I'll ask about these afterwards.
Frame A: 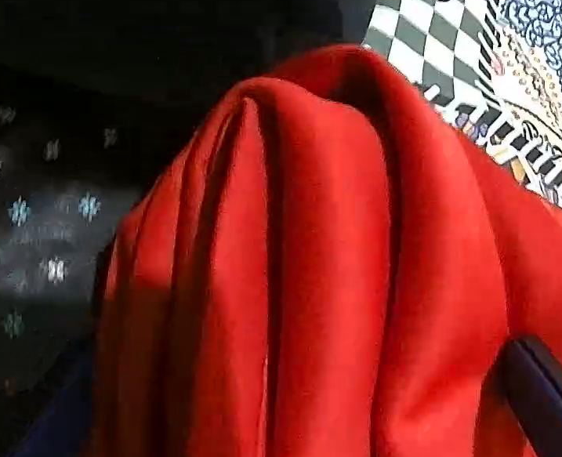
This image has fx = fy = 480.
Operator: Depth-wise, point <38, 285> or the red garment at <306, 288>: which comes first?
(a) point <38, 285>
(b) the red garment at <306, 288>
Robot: (b) the red garment at <306, 288>
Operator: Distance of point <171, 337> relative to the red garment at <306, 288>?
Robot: 25 millimetres
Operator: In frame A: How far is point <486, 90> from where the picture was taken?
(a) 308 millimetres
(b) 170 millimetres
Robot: (b) 170 millimetres
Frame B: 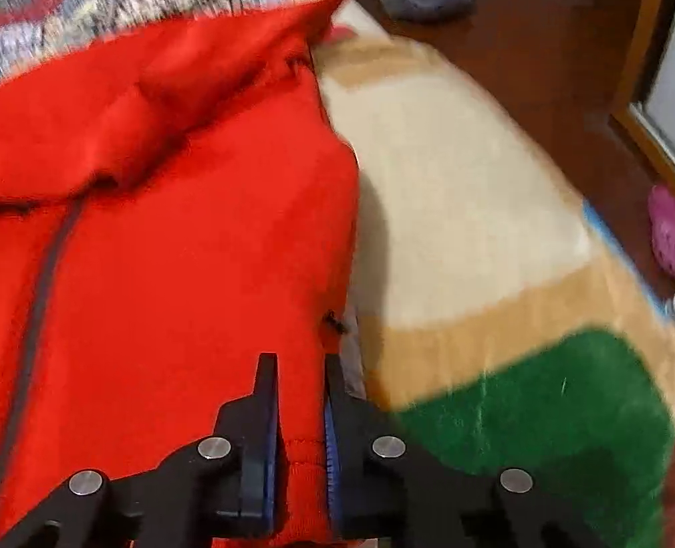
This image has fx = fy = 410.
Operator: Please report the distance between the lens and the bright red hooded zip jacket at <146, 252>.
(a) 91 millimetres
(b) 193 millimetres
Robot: (b) 193 millimetres
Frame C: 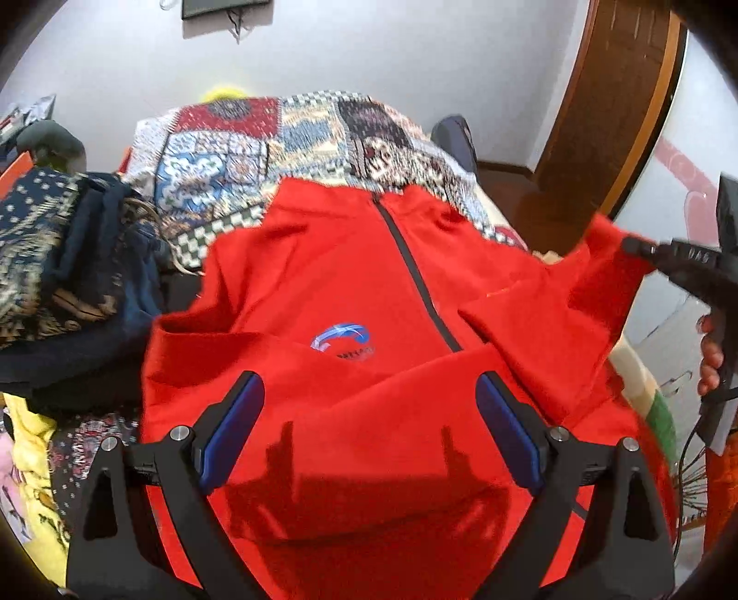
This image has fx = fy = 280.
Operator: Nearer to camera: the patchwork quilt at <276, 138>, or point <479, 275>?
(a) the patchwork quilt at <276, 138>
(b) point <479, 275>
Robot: (b) point <479, 275>
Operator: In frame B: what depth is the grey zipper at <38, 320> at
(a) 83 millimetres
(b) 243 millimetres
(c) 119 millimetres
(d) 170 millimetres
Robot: (d) 170 millimetres
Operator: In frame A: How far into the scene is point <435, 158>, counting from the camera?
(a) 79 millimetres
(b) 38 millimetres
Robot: (a) 79 millimetres
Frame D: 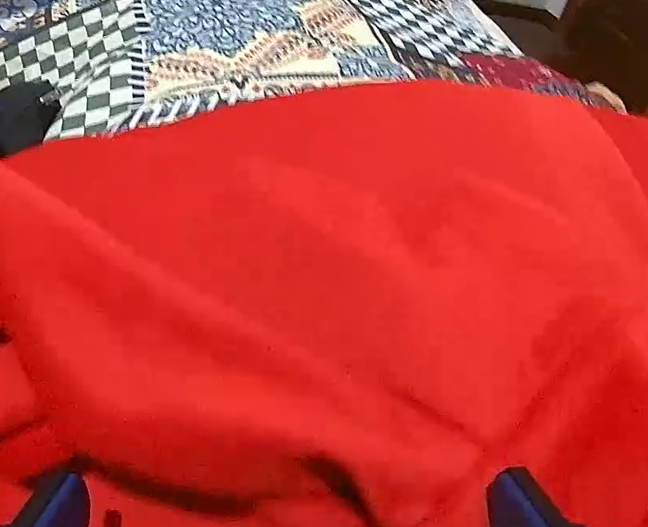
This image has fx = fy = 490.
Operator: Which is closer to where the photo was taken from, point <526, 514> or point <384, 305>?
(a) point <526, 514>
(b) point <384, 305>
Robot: (a) point <526, 514>
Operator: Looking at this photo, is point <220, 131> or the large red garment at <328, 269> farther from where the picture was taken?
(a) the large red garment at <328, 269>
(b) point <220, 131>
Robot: (b) point <220, 131>
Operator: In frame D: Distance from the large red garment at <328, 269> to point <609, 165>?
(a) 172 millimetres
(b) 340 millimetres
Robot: (a) 172 millimetres
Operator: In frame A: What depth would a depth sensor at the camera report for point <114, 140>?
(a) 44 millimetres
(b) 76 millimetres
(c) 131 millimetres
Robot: (c) 131 millimetres
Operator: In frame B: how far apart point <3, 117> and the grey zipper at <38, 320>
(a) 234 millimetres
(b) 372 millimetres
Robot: (a) 234 millimetres
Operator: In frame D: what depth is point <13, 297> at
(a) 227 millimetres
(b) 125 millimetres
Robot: (b) 125 millimetres
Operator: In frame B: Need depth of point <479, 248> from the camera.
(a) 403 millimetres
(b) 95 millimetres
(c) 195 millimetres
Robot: (c) 195 millimetres
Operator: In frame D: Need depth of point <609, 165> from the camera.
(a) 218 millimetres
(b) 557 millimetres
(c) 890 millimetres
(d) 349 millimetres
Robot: (a) 218 millimetres
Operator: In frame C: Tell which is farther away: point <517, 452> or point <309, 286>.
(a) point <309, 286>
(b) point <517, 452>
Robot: (a) point <309, 286>
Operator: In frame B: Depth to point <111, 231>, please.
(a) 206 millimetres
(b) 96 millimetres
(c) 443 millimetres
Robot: (a) 206 millimetres
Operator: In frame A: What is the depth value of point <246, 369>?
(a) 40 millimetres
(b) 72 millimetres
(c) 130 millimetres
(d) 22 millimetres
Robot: (b) 72 millimetres
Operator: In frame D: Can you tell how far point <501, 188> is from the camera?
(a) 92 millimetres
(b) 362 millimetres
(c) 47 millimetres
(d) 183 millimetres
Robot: (d) 183 millimetres
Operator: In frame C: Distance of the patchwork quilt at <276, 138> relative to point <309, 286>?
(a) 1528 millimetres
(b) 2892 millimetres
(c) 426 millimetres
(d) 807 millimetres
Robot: (c) 426 millimetres
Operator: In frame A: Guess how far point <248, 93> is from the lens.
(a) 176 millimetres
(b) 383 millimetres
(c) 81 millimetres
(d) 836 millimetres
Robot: (c) 81 millimetres
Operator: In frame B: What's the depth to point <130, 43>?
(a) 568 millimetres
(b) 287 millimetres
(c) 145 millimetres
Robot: (b) 287 millimetres
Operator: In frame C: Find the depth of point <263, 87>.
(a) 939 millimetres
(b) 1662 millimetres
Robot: (a) 939 millimetres
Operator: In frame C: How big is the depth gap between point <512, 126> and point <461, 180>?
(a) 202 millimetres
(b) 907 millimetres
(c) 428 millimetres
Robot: (b) 907 millimetres
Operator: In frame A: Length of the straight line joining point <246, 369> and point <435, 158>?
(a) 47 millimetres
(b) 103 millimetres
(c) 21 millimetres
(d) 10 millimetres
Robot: (a) 47 millimetres
